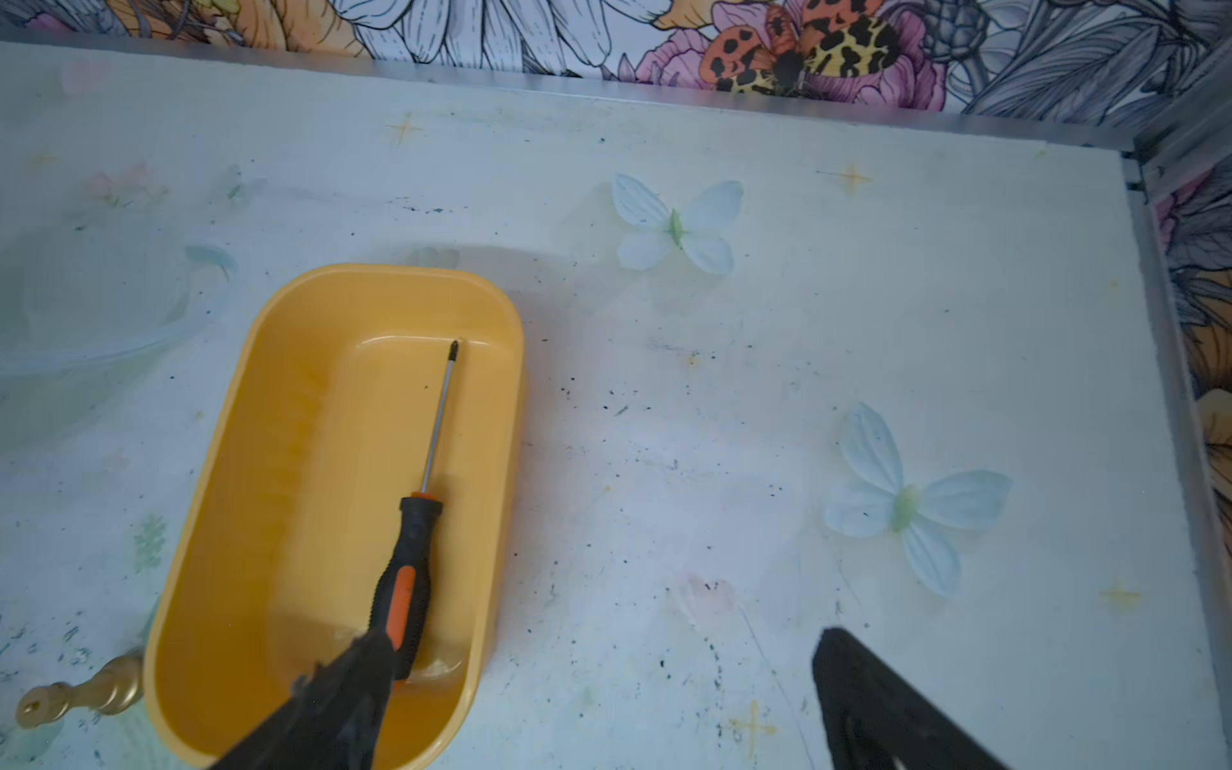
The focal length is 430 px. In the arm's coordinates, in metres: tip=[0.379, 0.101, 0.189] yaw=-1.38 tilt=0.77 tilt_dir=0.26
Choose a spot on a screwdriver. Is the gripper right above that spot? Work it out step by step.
Screwdriver: at (404, 586)
Going straight down, the gripper lands at: (619, 581)
Gap right in the image ≈ -0.120 m
Gap up in the image ≈ 0.000 m
Image right, in the arm's axes = (cos(yaw), sin(yaw)) = (cos(-1.38), sin(-1.38)) = (0.190, -0.982)
Image up, in the arm's axes = (-sin(yaw), cos(yaw)) = (0.982, 0.190)
Move = gap right × image right + gap up × image up = -0.120 × (0.190, -0.982) + 0.000 × (0.982, 0.190) = (-0.023, 0.118) m
Target = tip + move = (0.379, 0.101) + (-0.023, 0.118) = (0.356, 0.219) m
Distance to move = √((-0.023)² + 0.118²) = 0.120 m
Lined up (within 0.02 m)? 0.120 ≥ 0.02, so no
